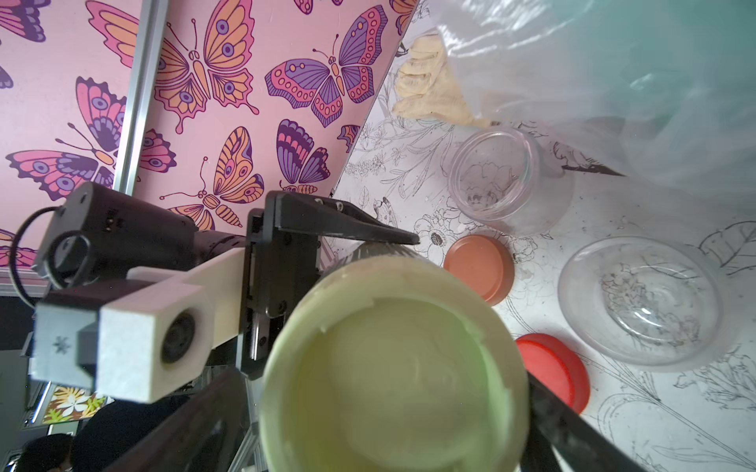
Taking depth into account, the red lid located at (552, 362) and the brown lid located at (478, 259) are 11.8 cm apart.
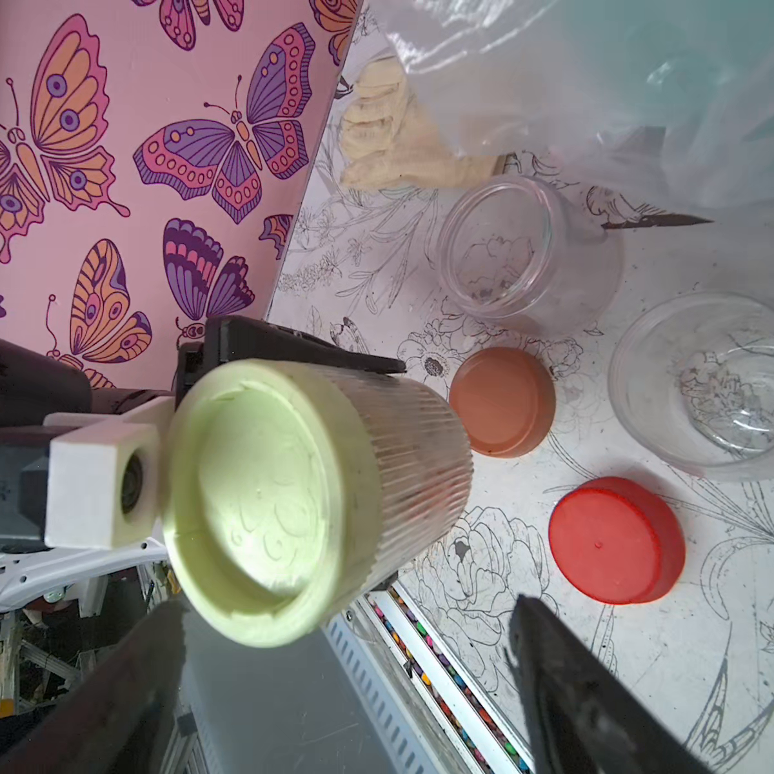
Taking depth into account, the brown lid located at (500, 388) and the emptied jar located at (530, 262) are 11.8 cm apart.
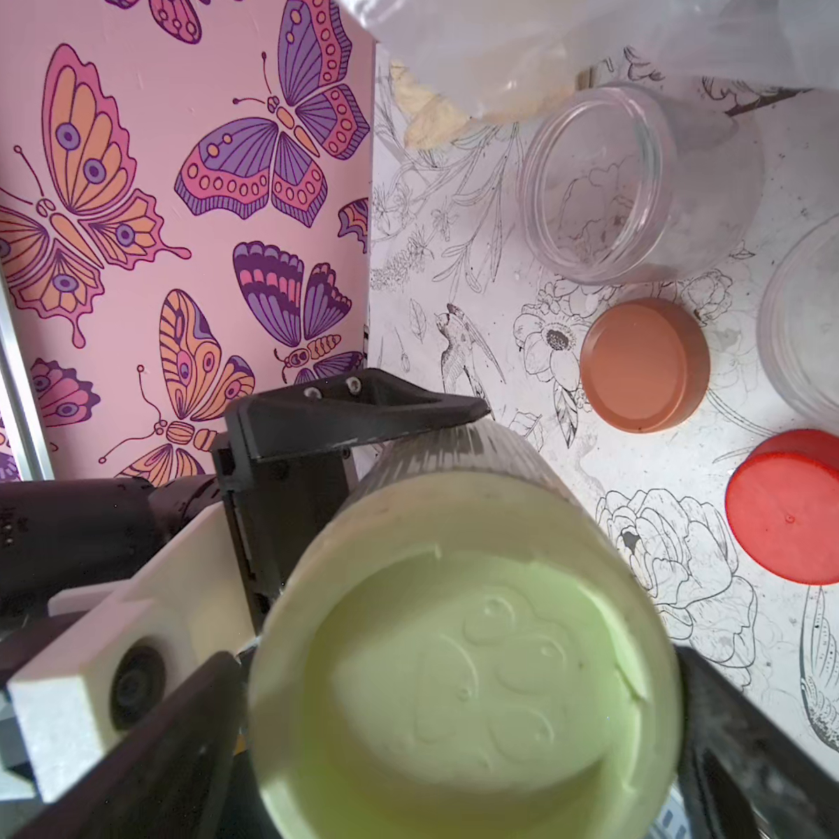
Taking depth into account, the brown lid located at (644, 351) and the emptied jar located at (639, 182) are 12.4 cm apart.
